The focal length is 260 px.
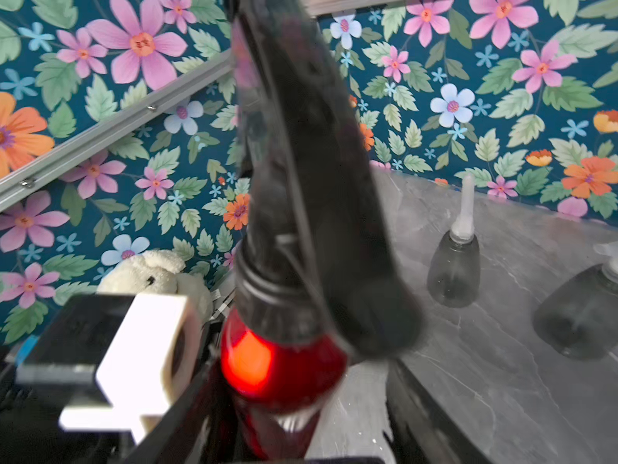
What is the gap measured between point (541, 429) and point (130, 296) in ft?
1.650

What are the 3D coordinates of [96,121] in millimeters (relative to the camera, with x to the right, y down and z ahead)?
(-354, -172, 412)

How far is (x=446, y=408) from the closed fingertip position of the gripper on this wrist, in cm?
40.8

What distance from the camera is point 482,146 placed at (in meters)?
0.573

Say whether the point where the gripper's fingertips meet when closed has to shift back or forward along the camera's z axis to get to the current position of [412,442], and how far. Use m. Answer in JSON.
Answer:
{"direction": "back", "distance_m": 0.017}

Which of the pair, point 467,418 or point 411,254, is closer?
point 467,418

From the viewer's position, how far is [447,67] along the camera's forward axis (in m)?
0.520

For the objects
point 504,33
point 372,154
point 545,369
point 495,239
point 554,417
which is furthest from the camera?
point 372,154

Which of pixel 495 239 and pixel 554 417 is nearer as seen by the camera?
pixel 554 417

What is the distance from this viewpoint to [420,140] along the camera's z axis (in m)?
0.655

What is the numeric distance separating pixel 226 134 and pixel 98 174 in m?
0.268

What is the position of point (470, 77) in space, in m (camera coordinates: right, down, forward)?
(0.308, -0.276, 0.507)

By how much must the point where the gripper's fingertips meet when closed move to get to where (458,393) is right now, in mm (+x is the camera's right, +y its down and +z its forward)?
(225, 175, 306)

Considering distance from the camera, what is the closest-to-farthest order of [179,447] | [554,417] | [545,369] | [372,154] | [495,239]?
[179,447] < [554,417] < [545,369] < [495,239] < [372,154]

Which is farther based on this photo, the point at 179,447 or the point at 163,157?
the point at 163,157

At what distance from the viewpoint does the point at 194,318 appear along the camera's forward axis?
0.340ft

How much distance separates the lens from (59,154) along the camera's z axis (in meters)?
0.376

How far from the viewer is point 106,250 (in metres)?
0.490

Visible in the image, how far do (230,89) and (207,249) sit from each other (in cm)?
36.3

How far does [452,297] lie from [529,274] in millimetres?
144

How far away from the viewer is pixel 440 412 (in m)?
0.074

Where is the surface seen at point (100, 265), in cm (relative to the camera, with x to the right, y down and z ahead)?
(-40.8, 6.0, 48.9)

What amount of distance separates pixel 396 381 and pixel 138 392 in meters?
0.085

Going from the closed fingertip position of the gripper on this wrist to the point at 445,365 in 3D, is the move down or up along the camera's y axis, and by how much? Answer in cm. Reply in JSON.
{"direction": "down", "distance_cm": 15.0}

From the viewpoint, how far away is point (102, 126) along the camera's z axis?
0.401m

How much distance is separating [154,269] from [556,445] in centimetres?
63.3

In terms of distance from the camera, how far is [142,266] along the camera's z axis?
0.457 metres
